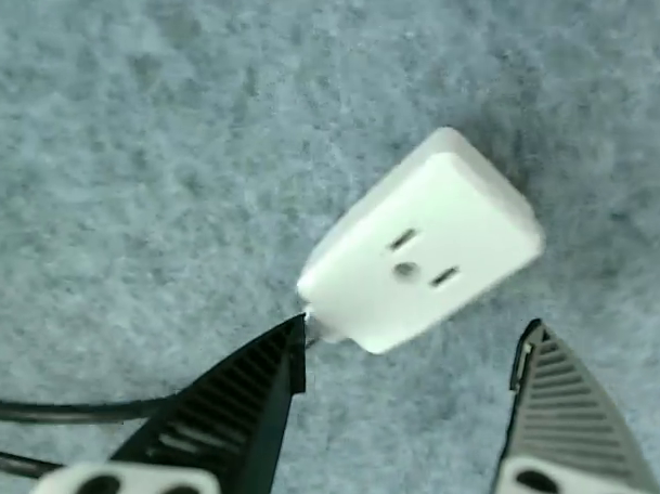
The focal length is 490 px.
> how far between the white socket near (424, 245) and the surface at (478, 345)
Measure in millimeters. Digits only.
47
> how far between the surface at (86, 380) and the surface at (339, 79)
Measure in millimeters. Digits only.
123
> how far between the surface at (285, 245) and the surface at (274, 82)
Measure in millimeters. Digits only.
43
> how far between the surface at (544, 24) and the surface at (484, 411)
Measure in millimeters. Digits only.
110
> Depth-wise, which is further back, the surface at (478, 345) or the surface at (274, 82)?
surface at (478, 345)
